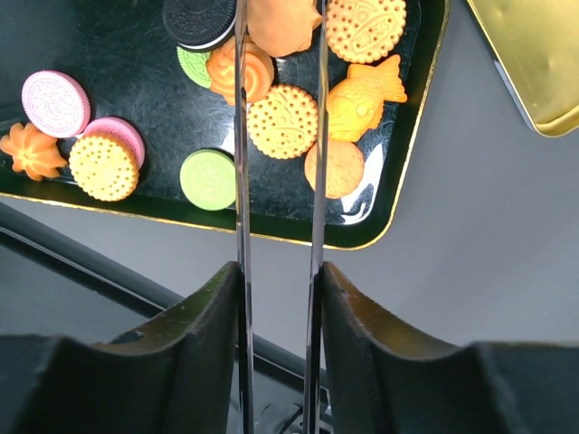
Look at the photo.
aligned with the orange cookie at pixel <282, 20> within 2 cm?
no
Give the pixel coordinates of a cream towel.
I can't spot any cream towel.
